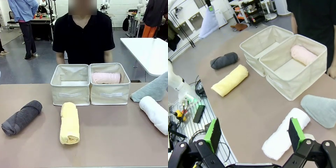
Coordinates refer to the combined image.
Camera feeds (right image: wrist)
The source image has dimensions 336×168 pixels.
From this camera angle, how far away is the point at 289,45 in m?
0.662

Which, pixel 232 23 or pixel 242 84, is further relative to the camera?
pixel 232 23

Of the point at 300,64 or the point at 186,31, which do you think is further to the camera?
the point at 186,31

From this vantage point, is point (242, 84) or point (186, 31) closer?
point (242, 84)

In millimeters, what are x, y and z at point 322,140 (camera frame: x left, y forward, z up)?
(-278, 412, -223)

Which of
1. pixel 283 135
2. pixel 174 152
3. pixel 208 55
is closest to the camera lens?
pixel 174 152

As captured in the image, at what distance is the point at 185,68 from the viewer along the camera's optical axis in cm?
306.4

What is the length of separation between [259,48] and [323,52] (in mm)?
459

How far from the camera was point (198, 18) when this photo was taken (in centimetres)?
358.5

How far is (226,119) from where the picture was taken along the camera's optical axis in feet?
2.075

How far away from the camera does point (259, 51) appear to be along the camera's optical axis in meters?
0.860

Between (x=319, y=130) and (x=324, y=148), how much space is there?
44.9 cm

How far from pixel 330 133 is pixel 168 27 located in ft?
14.624

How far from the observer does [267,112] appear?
1.900 ft

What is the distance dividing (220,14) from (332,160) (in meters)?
4.433

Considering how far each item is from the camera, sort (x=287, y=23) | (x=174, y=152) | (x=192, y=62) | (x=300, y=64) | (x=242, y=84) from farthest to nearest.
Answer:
(x=192, y=62)
(x=287, y=23)
(x=242, y=84)
(x=300, y=64)
(x=174, y=152)

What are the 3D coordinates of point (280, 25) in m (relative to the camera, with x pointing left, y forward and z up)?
(-0.676, 2.751, 1.388)

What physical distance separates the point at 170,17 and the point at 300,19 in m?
4.114

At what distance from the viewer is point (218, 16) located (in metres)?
3.677

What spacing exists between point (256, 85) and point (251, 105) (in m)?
0.118

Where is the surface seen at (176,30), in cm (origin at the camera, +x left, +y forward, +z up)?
(246.2, 335.5, 176.5)

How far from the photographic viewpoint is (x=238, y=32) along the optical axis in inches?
127.19

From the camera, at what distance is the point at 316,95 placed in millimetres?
538
